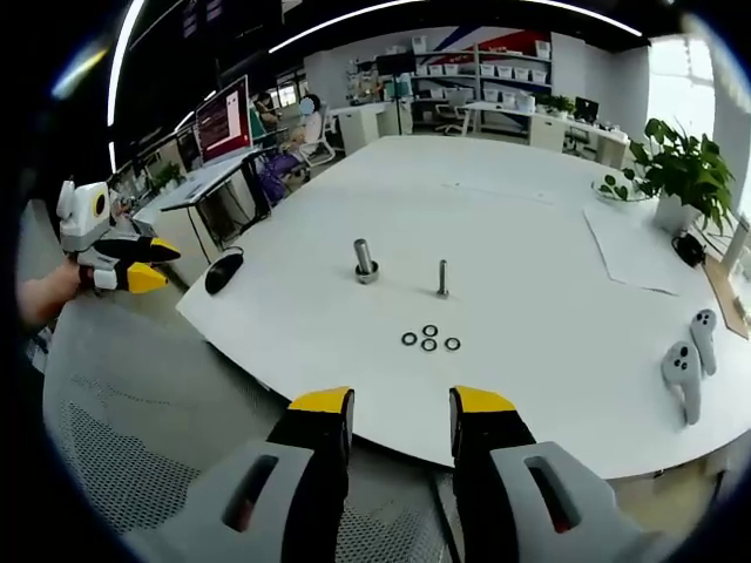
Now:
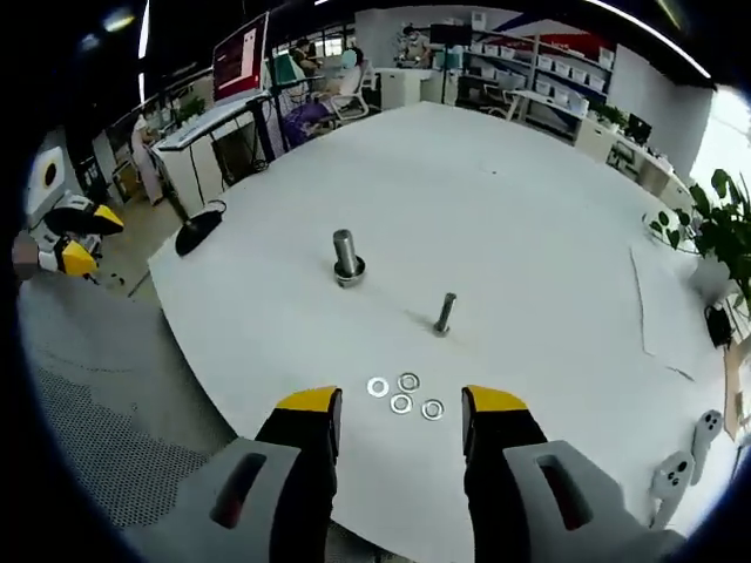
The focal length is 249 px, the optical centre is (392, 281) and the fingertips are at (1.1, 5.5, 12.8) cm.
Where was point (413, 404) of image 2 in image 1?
[437, 344]
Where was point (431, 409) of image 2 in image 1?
[451, 344]
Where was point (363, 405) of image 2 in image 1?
[399, 353]
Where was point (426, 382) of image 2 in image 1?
[443, 329]
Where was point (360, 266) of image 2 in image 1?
[374, 267]
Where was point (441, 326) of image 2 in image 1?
[442, 290]
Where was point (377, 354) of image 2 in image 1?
[400, 321]
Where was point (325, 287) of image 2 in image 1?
[350, 287]
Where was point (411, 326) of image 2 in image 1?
[421, 297]
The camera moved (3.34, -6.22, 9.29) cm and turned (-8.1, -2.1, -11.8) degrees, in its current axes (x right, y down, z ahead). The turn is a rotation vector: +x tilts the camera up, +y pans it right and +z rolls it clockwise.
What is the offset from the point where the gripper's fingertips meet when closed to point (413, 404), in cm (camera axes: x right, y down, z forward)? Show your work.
In image 1: (437, 344)
Lens distortion: too large to triangulate
Depth: about 19.7 cm
Right of the camera: about 1.9 cm
Down from the camera: about 10.7 cm
Offset = (right, down, depth) - fingertips = (1.9, 10.7, 19.7) - (1.1, 5.5, 12.8) = (0.8, 5.2, 6.9) cm
Would the fingertips close on that exact spot? no
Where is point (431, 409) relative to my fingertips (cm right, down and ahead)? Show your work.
In image 1: (451, 344)
Lens distortion: too large to triangulate
Depth: about 19.4 cm
Right of the camera: about 3.4 cm
Down from the camera: about 11.1 cm
Offset = (right, down, depth) - fingertips = (3.4, 11.1, 19.4) - (1.1, 5.5, 12.8) = (2.3, 5.6, 6.6) cm
Would the fingertips close on that exact spot? no
